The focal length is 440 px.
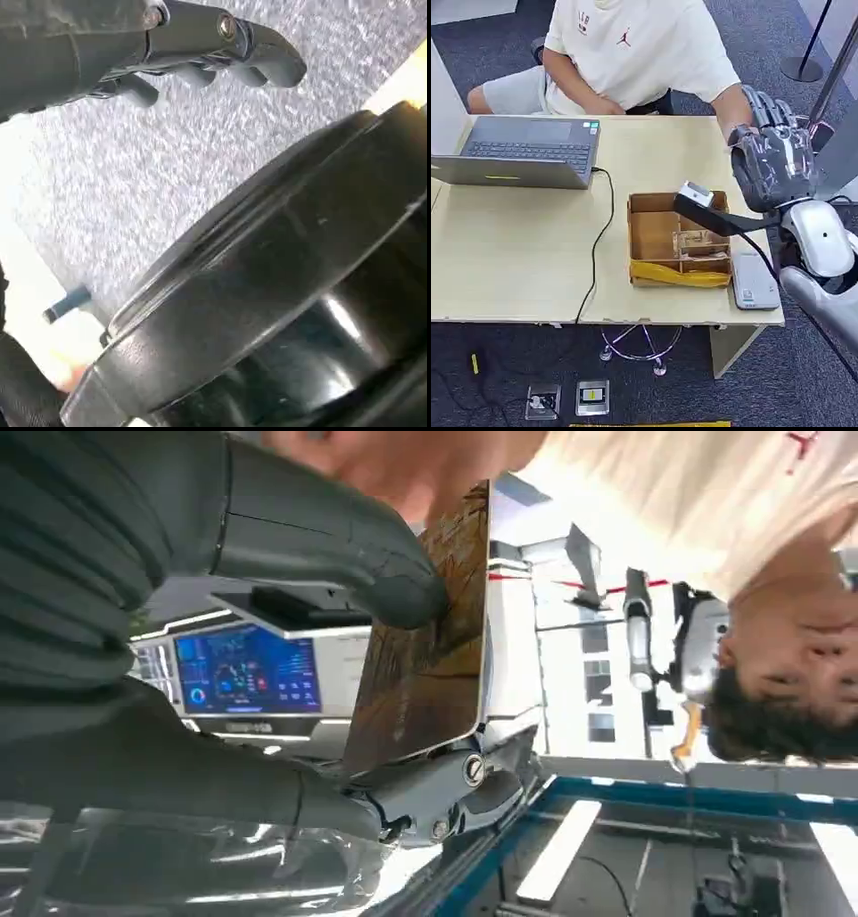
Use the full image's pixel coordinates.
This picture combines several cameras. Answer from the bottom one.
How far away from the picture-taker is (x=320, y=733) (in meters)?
6.884

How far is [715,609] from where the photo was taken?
4.984ft

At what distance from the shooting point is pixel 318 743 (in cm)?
686.1
